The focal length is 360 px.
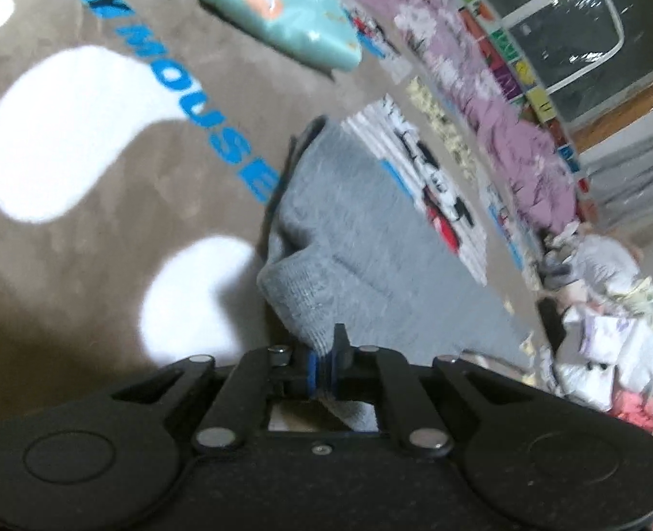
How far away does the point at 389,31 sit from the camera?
3.140ft

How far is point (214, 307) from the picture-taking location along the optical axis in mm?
156

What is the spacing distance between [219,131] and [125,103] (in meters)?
0.063

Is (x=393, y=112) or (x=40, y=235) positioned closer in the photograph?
(x=40, y=235)

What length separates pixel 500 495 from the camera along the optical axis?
4.3 centimetres

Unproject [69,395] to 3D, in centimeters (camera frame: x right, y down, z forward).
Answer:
(-8.8, 4.6, 9.5)

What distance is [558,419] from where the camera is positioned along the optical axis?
0.191 ft

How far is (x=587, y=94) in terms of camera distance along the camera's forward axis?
1324 millimetres

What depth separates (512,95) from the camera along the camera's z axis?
144.8 centimetres

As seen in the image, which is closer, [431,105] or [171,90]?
[171,90]

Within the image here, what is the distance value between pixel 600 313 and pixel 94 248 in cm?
97.4

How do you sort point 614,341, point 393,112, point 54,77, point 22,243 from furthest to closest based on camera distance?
point 614,341 → point 393,112 → point 54,77 → point 22,243

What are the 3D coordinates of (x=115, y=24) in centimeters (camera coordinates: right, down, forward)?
(-13.4, -15.1, 16.0)

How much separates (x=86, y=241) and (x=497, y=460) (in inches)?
5.84

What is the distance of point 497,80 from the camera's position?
4.689 feet

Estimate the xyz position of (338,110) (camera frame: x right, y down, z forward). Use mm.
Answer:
(12, -162, 352)

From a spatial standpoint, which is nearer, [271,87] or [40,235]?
[40,235]

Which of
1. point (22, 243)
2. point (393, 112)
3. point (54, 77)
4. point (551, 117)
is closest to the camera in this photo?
point (22, 243)

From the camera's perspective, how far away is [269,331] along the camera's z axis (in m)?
0.173

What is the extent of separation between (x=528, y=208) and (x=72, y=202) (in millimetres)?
1540

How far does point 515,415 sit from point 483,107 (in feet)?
4.871

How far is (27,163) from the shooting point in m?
0.105

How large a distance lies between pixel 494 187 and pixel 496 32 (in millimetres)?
930
